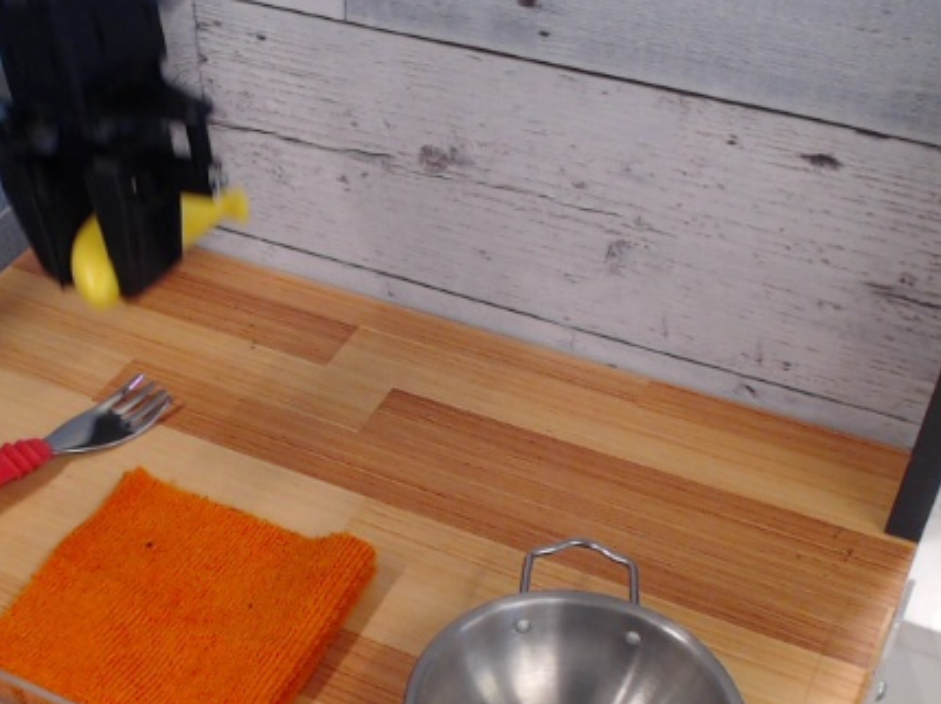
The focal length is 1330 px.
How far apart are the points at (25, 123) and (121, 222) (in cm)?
4.7
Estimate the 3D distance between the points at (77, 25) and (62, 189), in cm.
7.1
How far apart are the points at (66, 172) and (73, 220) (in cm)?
2.5
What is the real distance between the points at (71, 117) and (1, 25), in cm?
3.2
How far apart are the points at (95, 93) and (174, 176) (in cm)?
3.4
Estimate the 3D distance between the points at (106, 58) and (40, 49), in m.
0.021
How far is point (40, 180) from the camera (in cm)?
43.4
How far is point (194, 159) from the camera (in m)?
0.404
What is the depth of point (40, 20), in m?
0.385
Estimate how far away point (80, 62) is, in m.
0.394
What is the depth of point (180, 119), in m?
0.392
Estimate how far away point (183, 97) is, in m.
0.401
